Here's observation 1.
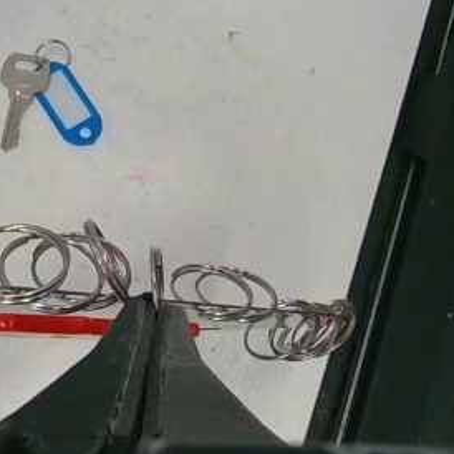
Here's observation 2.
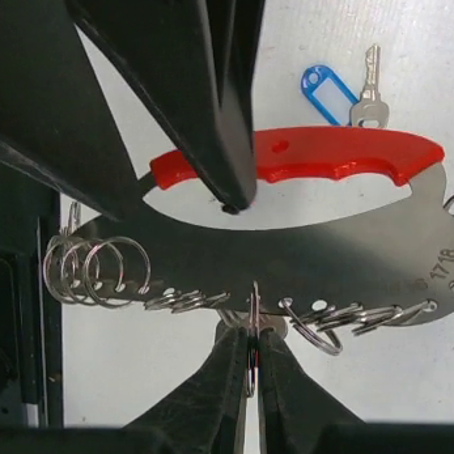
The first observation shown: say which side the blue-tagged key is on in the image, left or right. left
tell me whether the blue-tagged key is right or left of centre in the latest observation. right
